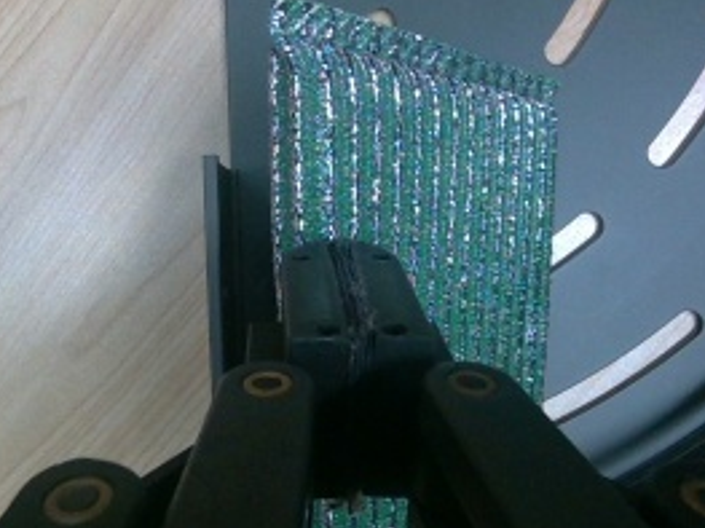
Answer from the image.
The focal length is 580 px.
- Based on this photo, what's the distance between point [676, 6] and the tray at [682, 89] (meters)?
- 0.022 m
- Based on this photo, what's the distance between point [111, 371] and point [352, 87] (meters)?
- 0.109 m
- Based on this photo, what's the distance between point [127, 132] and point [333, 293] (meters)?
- 0.101 m
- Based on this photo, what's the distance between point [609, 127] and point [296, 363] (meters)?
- 0.129 m
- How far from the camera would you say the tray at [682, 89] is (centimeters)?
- 17.1 cm
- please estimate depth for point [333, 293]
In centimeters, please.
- 9.4 cm
